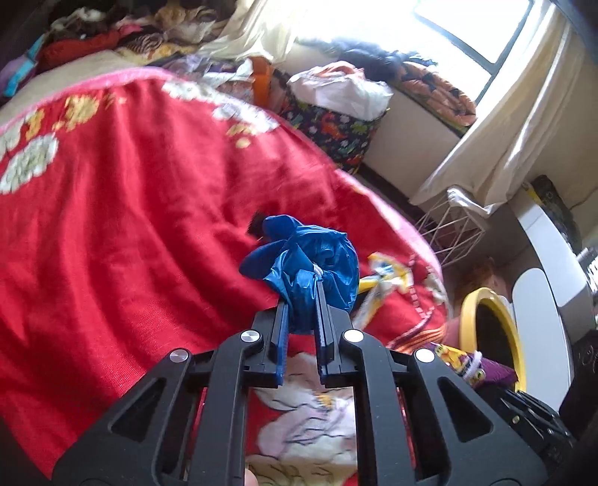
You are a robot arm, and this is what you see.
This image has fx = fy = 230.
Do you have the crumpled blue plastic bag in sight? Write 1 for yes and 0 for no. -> 1
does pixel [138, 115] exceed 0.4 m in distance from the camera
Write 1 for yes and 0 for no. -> 0
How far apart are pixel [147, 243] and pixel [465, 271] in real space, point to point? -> 1.662 m
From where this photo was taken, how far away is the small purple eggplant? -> not visible
